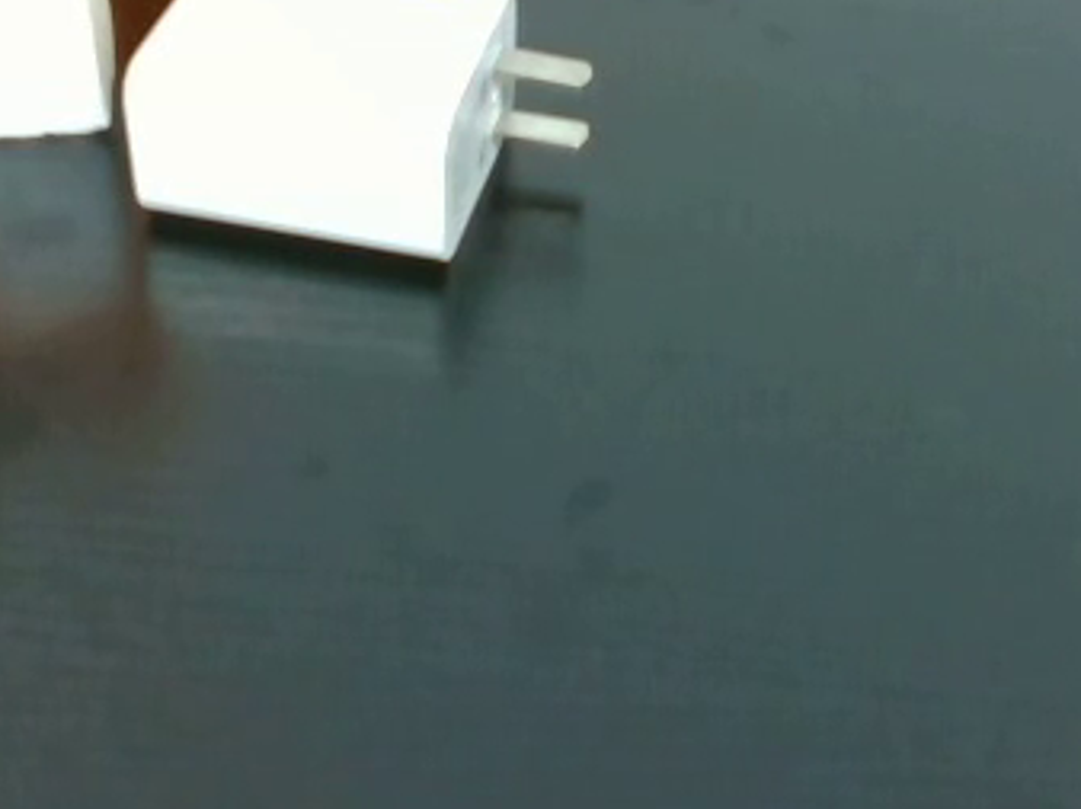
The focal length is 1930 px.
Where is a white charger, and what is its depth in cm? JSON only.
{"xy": [305, 97], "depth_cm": 37.3}
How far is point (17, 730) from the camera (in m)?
0.30
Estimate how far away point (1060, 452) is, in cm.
36.1
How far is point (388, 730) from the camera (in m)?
0.30
